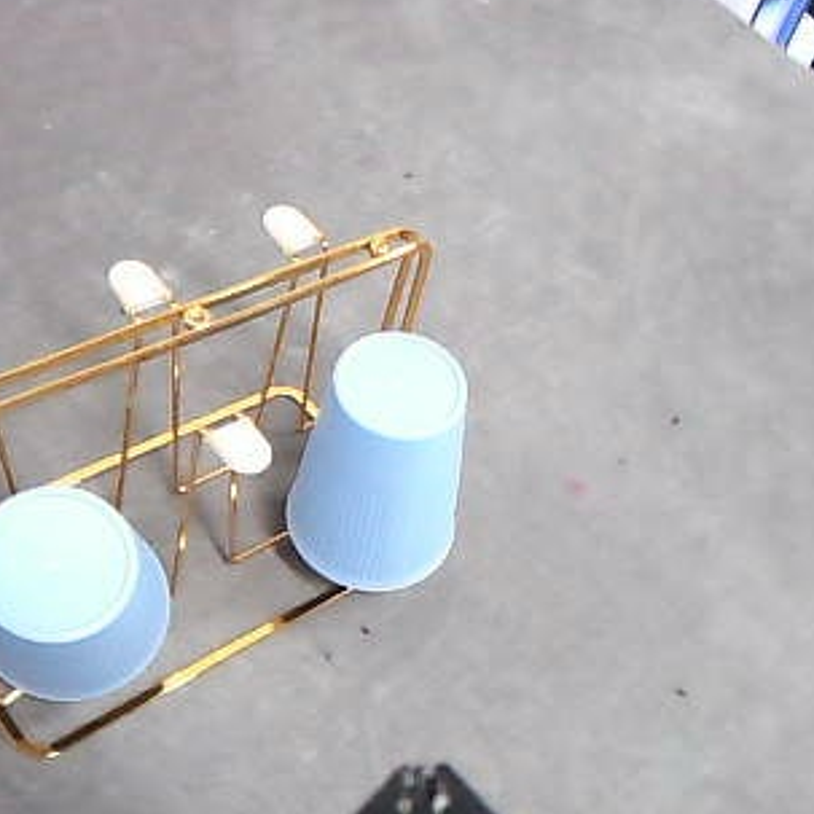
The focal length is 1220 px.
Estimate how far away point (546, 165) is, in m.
0.851
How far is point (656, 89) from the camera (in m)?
0.927
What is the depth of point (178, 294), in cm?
71.5
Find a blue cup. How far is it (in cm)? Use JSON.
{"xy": [369, 511], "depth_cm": 52.9}
